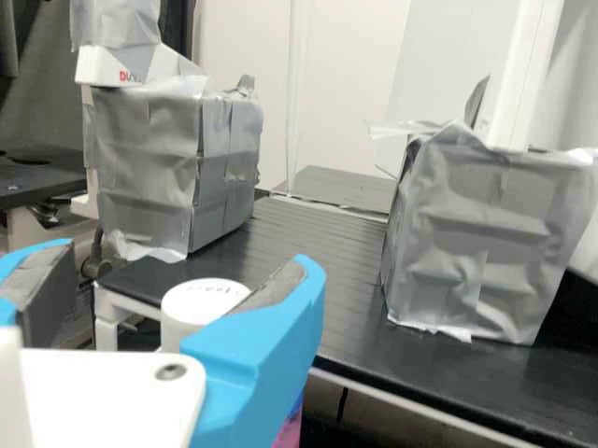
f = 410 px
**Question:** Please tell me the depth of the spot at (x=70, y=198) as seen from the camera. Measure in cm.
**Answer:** About 35.3 centimeters.

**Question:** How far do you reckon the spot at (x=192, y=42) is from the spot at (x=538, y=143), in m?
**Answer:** About 1.026 meters.

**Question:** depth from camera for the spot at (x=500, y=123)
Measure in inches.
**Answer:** About 8.3 inches.

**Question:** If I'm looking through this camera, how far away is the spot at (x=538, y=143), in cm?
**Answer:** About 28.6 centimeters.

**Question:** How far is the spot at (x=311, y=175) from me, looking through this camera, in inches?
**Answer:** About 26.5 inches.

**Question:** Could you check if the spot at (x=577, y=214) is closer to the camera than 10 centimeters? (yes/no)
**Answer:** No.

